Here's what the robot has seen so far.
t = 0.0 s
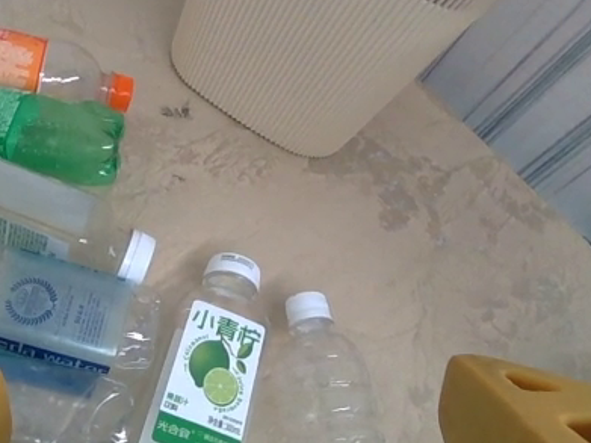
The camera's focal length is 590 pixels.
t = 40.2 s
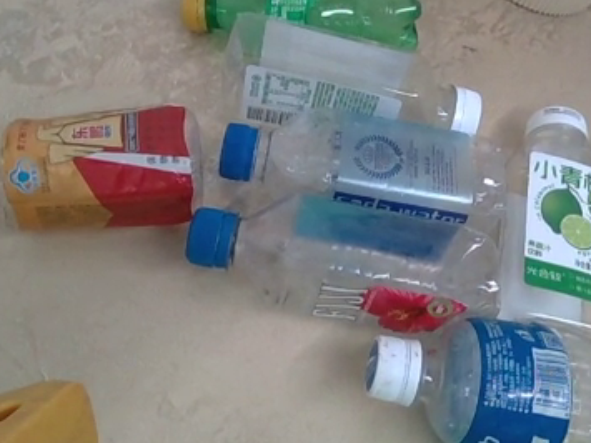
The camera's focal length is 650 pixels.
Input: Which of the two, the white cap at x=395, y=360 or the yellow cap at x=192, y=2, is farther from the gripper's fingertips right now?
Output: The yellow cap
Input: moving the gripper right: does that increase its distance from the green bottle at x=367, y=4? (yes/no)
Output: No
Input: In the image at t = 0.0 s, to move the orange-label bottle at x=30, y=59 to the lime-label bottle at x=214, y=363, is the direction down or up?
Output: Down
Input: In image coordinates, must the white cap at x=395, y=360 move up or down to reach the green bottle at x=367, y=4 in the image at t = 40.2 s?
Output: Up
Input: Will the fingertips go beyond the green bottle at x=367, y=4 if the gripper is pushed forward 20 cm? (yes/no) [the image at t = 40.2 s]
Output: No
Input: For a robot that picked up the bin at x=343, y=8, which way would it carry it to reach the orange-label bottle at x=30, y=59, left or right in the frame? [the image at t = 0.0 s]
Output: Left
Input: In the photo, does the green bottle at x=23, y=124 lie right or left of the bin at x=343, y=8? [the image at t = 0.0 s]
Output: Left
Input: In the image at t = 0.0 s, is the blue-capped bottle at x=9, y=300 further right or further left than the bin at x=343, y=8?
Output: Left
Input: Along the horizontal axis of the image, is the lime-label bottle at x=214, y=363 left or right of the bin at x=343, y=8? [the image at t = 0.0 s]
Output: Left
